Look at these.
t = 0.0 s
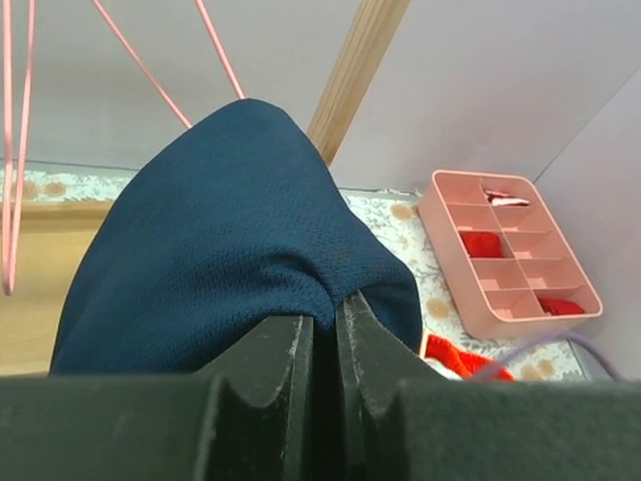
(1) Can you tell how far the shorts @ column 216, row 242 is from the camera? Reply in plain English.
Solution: Looks like 134 millimetres.
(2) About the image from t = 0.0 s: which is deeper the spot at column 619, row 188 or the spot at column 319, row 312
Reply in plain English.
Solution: I think the spot at column 619, row 188.
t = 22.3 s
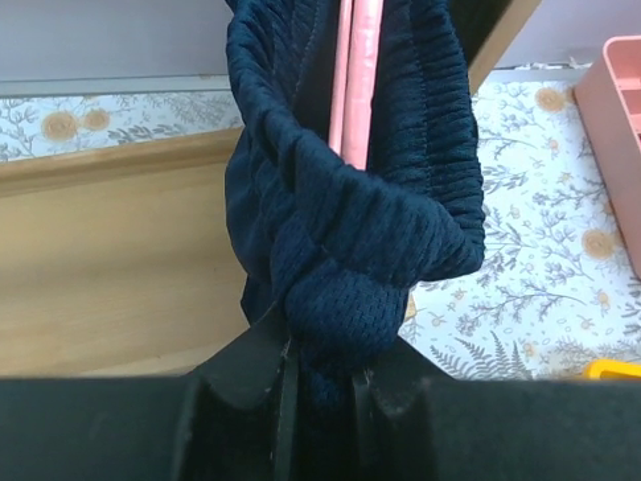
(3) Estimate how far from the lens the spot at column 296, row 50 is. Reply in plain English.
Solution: It's roughly 150 millimetres from the lens.
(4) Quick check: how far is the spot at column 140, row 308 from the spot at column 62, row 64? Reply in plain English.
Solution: About 306 millimetres.
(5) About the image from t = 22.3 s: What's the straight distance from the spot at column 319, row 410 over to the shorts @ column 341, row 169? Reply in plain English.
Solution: It comes to 46 millimetres.
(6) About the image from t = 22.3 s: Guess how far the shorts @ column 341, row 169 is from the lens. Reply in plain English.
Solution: That's 100 millimetres.
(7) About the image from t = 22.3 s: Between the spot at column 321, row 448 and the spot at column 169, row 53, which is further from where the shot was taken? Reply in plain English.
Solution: The spot at column 169, row 53, I'd say.
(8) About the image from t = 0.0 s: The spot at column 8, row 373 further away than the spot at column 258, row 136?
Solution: yes
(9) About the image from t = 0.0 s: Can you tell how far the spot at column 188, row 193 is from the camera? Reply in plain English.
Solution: 156 millimetres, roughly.
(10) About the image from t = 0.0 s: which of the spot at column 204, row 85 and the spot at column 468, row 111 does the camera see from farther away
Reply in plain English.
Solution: The spot at column 468, row 111, I'd say.
